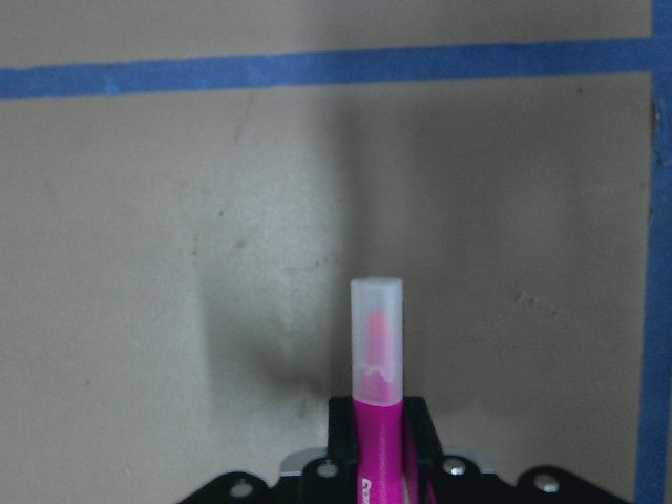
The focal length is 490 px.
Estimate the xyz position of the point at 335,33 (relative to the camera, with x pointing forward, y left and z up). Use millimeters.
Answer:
(149, 1, 67)

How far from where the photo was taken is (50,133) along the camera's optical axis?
154mm

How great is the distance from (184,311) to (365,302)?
0.061 m

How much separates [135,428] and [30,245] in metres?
0.070

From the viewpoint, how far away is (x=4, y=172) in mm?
156

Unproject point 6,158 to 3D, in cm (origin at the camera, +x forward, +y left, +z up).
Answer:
(15.5, 10.6, 3.1)

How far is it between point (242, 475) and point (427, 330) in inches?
2.91

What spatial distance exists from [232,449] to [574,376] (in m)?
0.115

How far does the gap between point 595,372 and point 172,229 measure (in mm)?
144

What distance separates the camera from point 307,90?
0.151 meters

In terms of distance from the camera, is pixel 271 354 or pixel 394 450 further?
pixel 271 354

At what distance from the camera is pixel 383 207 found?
0.154 metres

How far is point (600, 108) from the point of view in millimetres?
149

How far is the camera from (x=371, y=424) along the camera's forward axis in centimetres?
13.6

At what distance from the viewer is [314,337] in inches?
6.23

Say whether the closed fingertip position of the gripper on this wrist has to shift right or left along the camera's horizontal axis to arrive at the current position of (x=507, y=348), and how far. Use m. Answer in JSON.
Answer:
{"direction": "right", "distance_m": 0.042}

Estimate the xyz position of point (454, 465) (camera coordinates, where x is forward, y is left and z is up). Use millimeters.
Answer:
(111, -26, -48)

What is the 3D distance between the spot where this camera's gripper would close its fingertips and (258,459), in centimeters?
4.1

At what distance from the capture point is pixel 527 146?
0.151 meters

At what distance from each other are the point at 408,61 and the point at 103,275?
119 mm

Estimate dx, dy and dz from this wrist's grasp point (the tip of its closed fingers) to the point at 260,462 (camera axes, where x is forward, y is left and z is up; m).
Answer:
(0.003, 0.039, -0.013)

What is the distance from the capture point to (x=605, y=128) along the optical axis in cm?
14.9

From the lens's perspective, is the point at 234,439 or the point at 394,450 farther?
the point at 234,439
